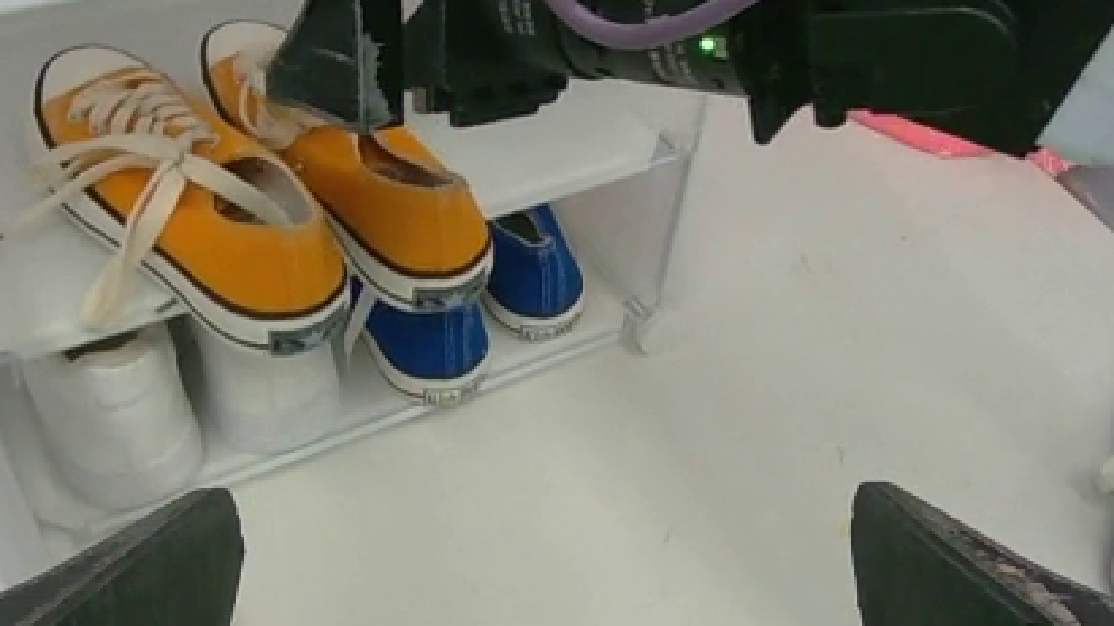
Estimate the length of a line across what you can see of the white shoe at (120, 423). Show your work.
Physical size ≈ 7.9 cm
Edges: (47, 446), (189, 402)
Size in pixels = √((189 - 47)² + (446 - 402)²) = 149 px
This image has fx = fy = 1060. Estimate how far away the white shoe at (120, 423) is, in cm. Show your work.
Distance = focal length · physical size / size in pixels = 1060 · 7.9 / 149 = 56.2 cm
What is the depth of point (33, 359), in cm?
53.8
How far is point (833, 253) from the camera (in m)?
0.816
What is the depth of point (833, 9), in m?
0.285
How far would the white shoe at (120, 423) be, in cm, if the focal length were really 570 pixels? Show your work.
Distance = focal length · physical size / size in pixels = 570 · 7.9 / 149 = 30.2 cm
